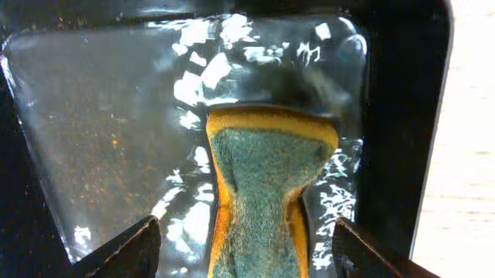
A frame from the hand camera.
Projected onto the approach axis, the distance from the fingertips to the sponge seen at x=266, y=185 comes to 13 millimetres.
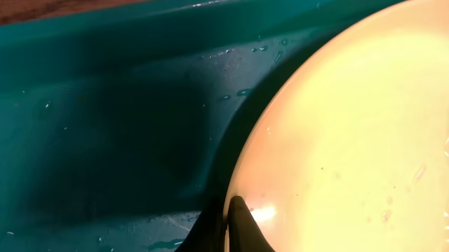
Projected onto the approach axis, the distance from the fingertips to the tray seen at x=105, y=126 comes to 6 millimetres.
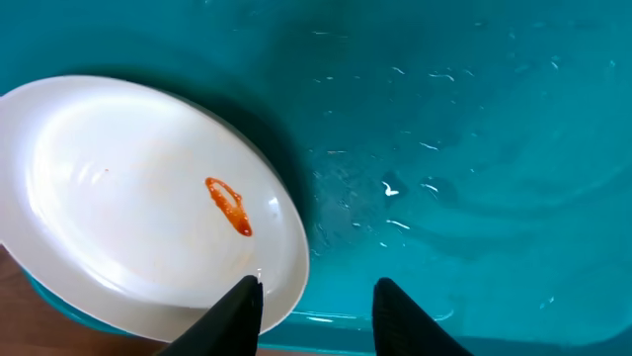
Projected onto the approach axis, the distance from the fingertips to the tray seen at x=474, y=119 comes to 77 millimetres.
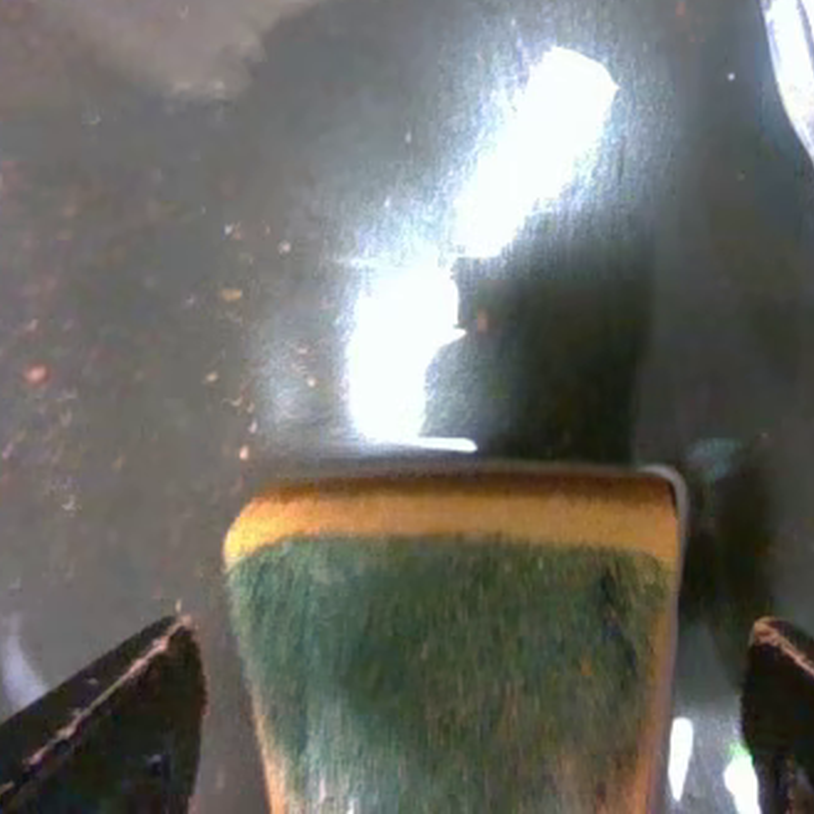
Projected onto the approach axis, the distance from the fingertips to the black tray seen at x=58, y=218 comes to 46 millimetres.
